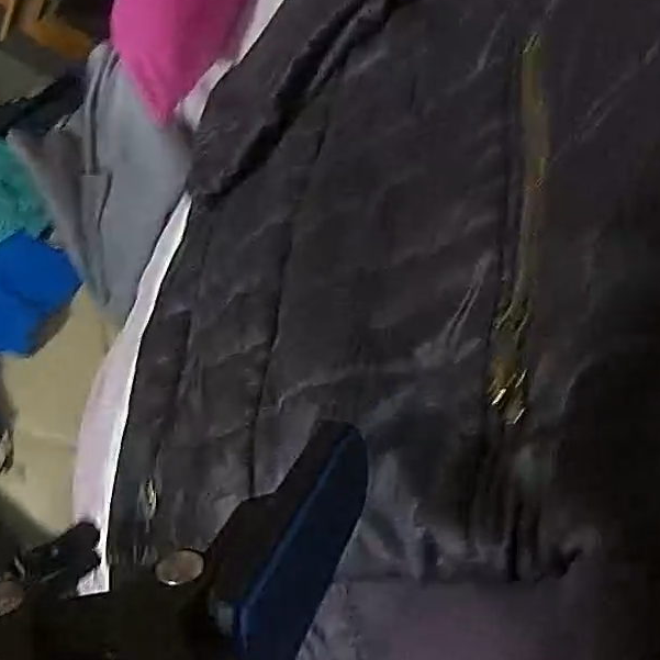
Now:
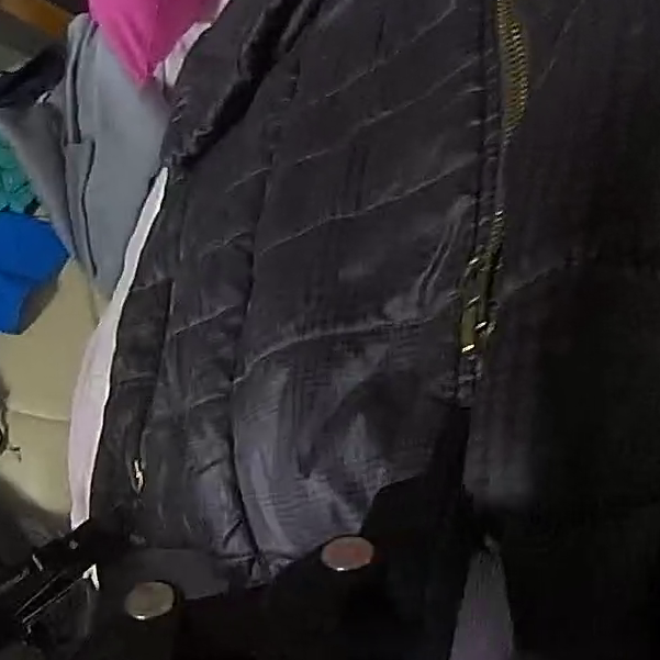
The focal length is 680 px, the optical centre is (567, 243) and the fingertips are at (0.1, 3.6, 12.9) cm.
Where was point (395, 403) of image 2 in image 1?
[428, 442]
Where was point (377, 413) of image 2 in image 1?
[409, 450]
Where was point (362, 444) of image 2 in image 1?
[393, 478]
